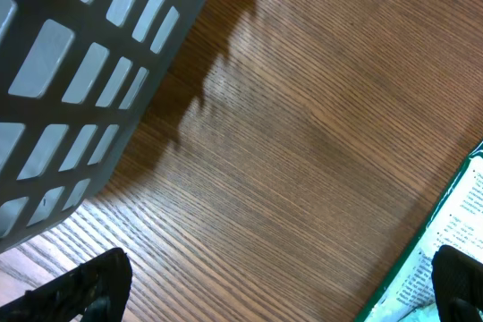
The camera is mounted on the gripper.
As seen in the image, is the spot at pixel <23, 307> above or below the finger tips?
below
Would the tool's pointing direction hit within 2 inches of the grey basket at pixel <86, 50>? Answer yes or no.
no
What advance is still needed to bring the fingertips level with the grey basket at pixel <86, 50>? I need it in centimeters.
6.2 centimeters
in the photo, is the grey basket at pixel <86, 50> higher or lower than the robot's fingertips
higher
